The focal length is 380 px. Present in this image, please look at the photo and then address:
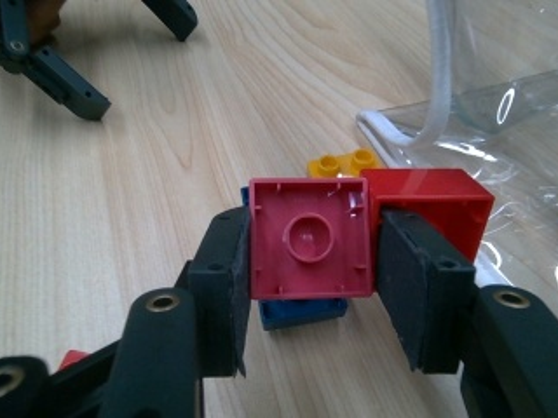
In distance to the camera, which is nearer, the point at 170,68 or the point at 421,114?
the point at 421,114

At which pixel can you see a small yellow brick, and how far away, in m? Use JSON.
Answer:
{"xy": [342, 162], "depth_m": 0.174}

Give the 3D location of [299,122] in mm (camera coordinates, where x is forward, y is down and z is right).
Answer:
(217, -49, 12)

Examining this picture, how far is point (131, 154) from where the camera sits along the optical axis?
0.676 feet

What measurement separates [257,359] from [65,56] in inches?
9.81

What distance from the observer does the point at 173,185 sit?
0.191 meters

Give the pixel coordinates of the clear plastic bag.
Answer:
(525, 112)

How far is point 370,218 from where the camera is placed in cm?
9.6

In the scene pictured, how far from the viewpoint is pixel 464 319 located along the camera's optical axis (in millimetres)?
70

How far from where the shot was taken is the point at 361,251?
96 mm

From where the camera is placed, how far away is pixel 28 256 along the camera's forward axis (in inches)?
6.63

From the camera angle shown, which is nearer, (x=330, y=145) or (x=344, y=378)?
(x=344, y=378)

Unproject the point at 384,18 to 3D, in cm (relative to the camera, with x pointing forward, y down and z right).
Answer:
(28.7, -14.5, 8.0)

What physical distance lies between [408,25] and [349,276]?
0.829 ft

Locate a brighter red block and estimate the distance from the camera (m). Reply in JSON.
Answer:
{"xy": [428, 204], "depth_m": 0.095}

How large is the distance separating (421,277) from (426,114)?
0.541 ft

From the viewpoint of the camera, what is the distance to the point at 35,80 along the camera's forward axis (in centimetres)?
19.7

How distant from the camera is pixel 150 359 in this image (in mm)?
54

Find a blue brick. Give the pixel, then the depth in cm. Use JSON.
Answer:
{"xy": [304, 312], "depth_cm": 13.7}

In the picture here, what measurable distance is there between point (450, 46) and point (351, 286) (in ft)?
0.332
